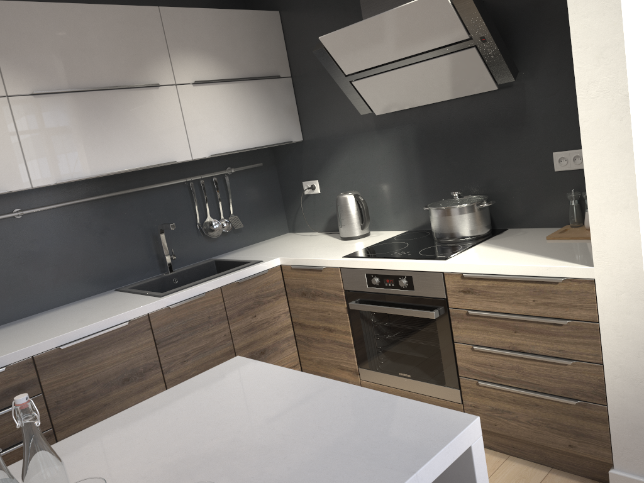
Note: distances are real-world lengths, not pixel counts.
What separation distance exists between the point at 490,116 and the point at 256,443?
2023mm

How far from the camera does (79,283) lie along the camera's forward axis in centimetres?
290

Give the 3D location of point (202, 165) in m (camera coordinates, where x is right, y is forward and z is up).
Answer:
(-0.73, 3.41, 0.47)

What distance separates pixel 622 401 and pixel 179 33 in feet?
8.65

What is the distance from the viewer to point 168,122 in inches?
114

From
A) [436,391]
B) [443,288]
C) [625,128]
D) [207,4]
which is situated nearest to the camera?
[625,128]

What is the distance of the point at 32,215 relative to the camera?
2.74 metres

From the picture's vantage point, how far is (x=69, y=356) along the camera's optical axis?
2.29 meters

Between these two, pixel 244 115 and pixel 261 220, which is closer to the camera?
pixel 244 115

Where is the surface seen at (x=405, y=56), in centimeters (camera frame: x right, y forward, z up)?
(39, 257, 85)

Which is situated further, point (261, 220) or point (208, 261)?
point (261, 220)

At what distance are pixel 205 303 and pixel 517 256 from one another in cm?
146

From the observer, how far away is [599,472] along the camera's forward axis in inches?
81.7

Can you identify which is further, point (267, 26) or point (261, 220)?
point (261, 220)

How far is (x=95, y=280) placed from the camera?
2956mm

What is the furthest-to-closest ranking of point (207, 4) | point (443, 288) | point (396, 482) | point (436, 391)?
point (207, 4)
point (436, 391)
point (443, 288)
point (396, 482)

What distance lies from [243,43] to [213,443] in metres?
2.61

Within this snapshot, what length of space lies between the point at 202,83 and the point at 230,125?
0.27 m

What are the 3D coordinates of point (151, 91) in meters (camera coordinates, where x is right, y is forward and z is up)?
(-0.87, 2.84, 0.76)

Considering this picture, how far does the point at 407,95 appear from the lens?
2.78 meters

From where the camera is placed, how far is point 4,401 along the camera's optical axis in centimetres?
212

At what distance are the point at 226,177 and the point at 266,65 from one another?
2.36ft

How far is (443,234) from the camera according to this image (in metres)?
2.61
